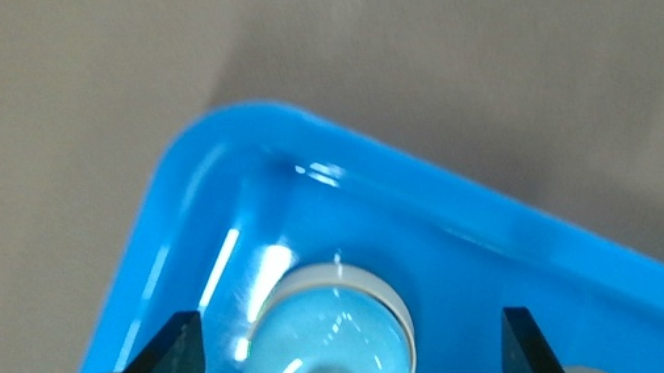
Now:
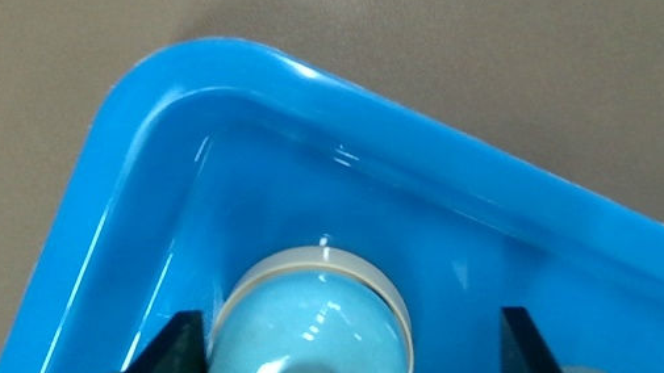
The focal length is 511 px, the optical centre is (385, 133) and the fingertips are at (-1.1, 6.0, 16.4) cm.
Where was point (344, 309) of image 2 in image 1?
[355, 319]
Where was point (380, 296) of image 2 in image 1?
[385, 305]
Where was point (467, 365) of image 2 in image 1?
[463, 359]
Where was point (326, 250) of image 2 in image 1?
[340, 268]
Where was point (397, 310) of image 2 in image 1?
[400, 316]
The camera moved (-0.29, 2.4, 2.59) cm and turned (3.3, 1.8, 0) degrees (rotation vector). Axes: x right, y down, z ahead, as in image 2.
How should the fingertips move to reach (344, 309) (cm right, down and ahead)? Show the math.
Match in image 1: (355, 319)
Lens distortion: small
Without the rotation = (355, 319) rotated by (-3.3, -1.8, 0) degrees = (338, 354)
Parallax in y = 354 - 309 = 45 px
Pixels from centre = 354 - 133 = 221 px
Depth = (focal length * move down - pixels from centre * move ahead) / parallax = (511 * 2.4 - 221 * 2.59) / 45 = (1226.4 - 572.39) / 45 = 654.01 / 45 = 14.5 cm
Right of the camera = (x - centre x) * depth / focal length = (344 - 385) * 14.5 / 511 = -1.2 cm
Down from the camera = (y - centre y) * depth / focal length = (309 - 133) * 14.5 / 511 = 5.0 cm
From the fingertips = (right, down, depth) - fingertips = (-1.2, 5.0, 14.5) - (-1.1, 6.0, 16.4) = (-0.1, -1.0, -1.9) cm
Between the fingers? maybe
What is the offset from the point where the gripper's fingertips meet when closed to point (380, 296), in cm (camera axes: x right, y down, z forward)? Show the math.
Match in image 1: (385, 305)
Lens distortion: small
Without the rotation = (385, 305) rotated by (-3.3, -1.8, 0) degrees = (369, 339)
Parallax in y = 339 - 296 = 43 px
Pixels from centre = 339 - 133 = 206 px
Depth = (focal length * move down - pixels from centre * move ahead) / parallax = (511 * 2.4 - 206 * 2.59) / 43 = (1226.4 - 533.54) / 43 = 692.86 / 43 = 16.1 cm
Right of the camera = (x - centre x) * depth / focal length = (380 - 385) * 16.1 / 511 = -0.2 cm
Down from the camera = (y - centre y) * depth / focal length = (296 - 133) * 16.1 / 511 = 5.1 cm
From the fingertips = (right, down, depth) - fingertips = (-0.2, 5.1, 16.1) - (-1.1, 6.0, 16.4) = (0.9, -0.9, -0.3) cm
Between the fingers? yes
